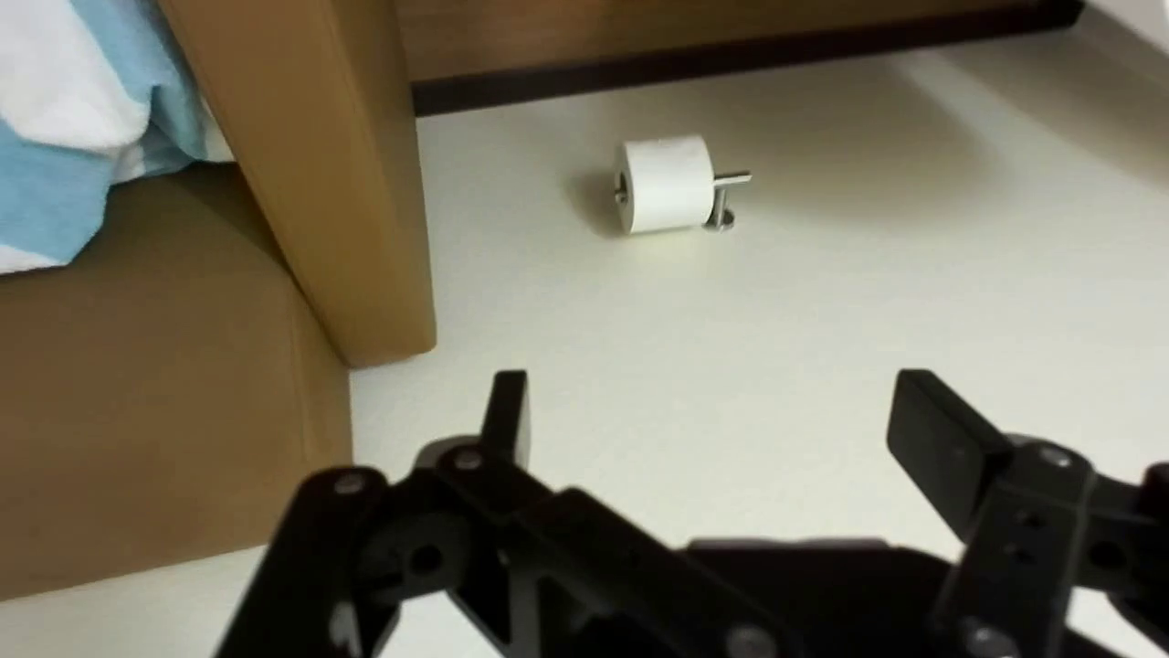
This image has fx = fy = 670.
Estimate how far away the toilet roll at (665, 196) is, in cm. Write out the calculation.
Real span ≈ 11.1 cm
Edge pixels: (660, 139), (669, 228)
Apparent span = √((669 - 660)² + (228 - 139)²) = 89 px
Distance from the camera = focal length · real span / apparent span = 670 · 11.1 / 89 = 83.6 cm
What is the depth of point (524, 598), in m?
0.10
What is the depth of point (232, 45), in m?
0.45
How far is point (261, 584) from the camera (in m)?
0.09
